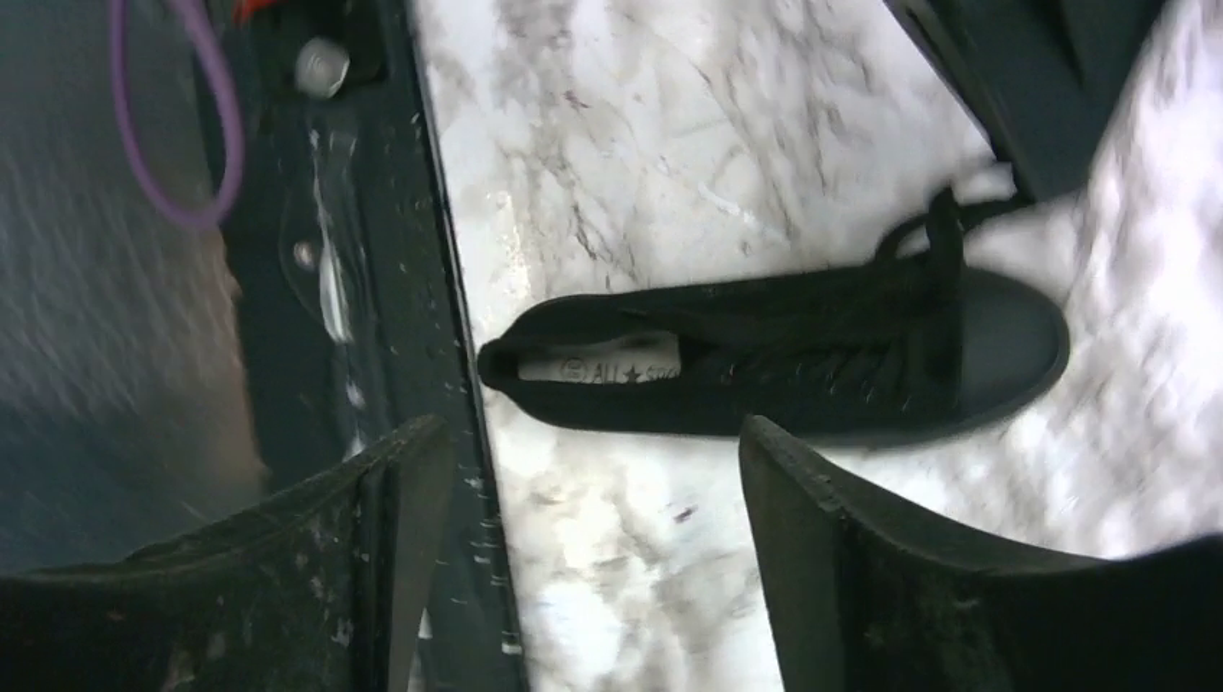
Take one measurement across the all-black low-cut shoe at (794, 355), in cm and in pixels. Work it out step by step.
Physical span ≈ 21.1 cm
Opposite edges: (553, 423), (1031, 289)
Span in the image = √((1031 − 553)² + (423 − 289)²) = 496 px
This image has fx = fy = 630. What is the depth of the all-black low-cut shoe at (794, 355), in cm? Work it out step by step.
Distance = focal length × physical span / span in the image = 630 × 21.1 / 496 = 26.8 cm
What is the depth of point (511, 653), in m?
0.33
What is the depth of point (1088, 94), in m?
0.16
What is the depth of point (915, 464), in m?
0.30
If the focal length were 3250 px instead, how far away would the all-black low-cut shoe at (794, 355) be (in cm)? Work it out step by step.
Distance = focal length × physical span / span in the image = 3250 × 21.1 / 496 = 138.3 cm
